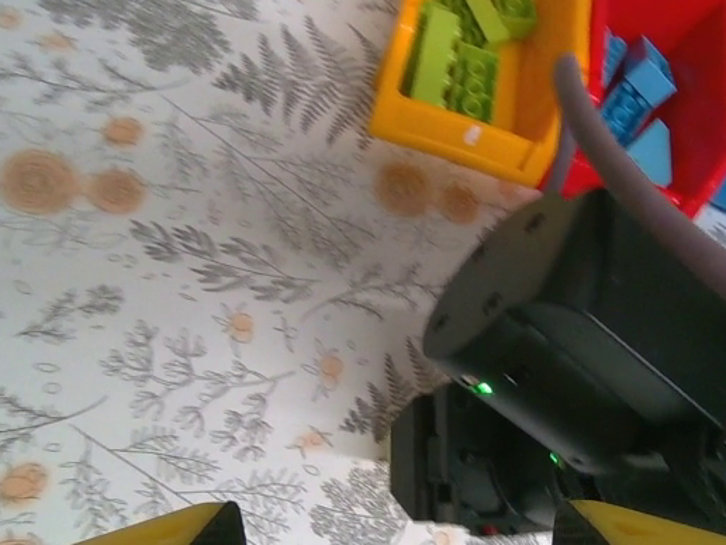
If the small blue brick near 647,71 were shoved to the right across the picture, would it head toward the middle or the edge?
The edge
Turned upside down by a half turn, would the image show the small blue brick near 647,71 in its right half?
No
